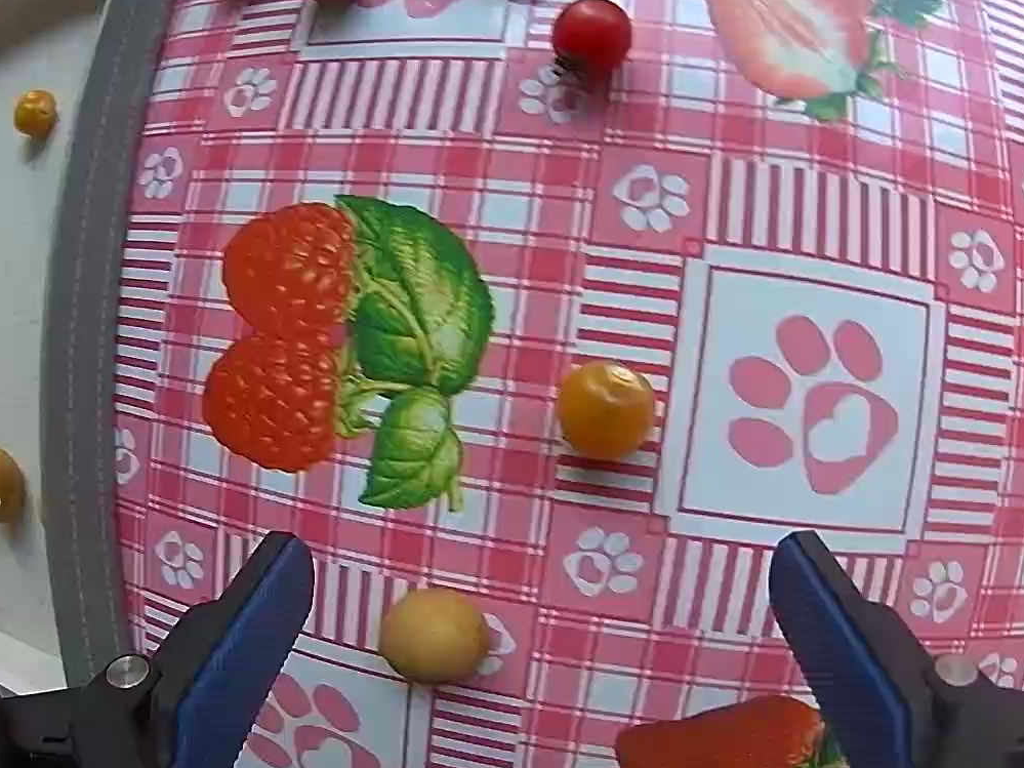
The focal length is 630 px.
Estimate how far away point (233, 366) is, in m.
0.172
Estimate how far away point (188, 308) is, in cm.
17.5
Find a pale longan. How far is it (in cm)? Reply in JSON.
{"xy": [434, 635], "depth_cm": 13.9}
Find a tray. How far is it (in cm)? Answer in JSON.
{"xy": [98, 245], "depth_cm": 16.4}
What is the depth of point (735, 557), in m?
0.152
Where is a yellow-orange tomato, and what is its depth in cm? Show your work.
Location: (605, 411)
Endpoints: (606, 360), (606, 462)
Size in pixels = 462 - 360 = 102 px
Actual size ≈ 2.4 cm
Distance from the camera = focal length · actual size / size in pixels = 630 · 2.4 / 102 = 14.8 cm
